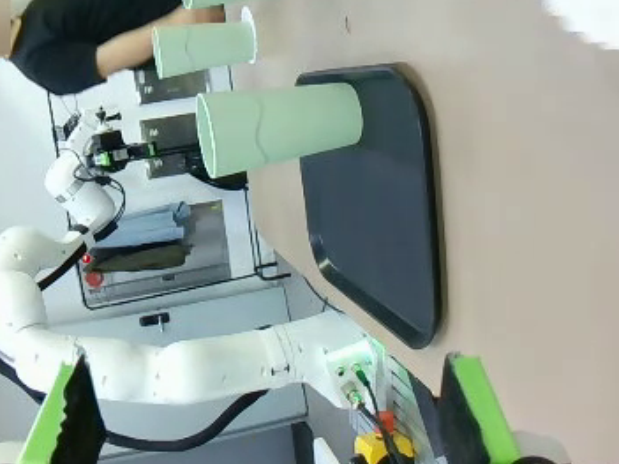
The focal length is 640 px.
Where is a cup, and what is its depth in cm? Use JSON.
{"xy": [249, 129], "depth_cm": 60.5}
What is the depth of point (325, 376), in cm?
109.0
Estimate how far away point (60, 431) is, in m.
0.110
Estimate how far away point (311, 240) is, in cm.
85.5
